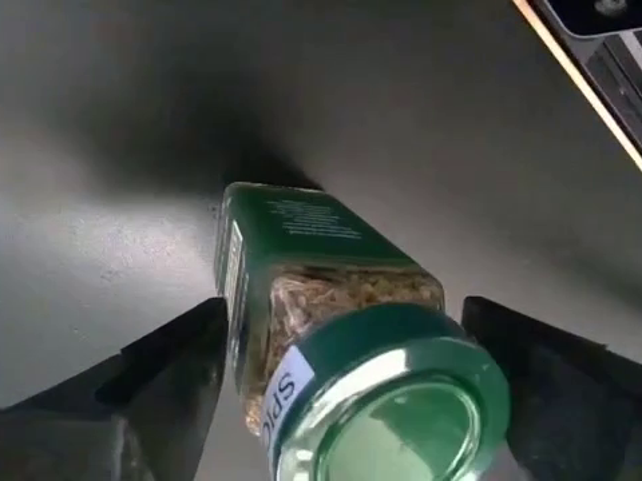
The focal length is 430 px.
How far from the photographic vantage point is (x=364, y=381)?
6.5 cm

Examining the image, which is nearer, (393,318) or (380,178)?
(393,318)

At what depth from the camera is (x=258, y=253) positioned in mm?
98

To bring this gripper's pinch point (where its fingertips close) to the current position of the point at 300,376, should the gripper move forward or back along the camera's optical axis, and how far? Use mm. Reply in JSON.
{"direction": "back", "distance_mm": 42}

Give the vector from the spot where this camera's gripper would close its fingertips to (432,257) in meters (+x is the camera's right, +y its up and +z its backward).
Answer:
(0.044, 0.011, -0.092)

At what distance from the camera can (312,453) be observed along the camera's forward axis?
0.216 ft

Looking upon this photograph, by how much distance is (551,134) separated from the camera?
20.1cm

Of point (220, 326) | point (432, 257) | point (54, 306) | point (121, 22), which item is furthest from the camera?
point (432, 257)

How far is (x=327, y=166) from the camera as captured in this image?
169 millimetres

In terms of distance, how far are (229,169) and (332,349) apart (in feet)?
0.346

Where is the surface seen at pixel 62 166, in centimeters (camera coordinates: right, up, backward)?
(-8.4, 2.4, -13.8)

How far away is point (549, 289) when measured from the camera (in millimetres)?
234

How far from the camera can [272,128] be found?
0.516ft

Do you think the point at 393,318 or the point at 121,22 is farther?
the point at 121,22

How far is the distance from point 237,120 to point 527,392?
4.77 inches

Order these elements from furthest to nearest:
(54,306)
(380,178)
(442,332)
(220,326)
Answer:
(380,178) → (54,306) → (220,326) → (442,332)

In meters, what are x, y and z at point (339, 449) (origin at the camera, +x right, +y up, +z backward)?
(0.003, -0.032, -0.067)

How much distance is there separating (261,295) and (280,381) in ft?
0.076

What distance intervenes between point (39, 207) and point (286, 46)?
99mm

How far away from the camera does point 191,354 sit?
83mm

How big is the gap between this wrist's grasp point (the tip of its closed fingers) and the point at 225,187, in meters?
0.075

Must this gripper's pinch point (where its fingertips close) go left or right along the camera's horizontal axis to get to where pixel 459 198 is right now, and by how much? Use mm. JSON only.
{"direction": "right", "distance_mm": 54}

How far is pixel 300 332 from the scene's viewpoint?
0.260ft

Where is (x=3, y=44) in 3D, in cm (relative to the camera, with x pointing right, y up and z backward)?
(-9.2, 5.7, -12.2)

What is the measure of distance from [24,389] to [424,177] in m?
0.178

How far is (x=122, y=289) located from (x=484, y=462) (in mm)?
132

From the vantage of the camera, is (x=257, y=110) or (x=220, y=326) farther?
(x=257, y=110)
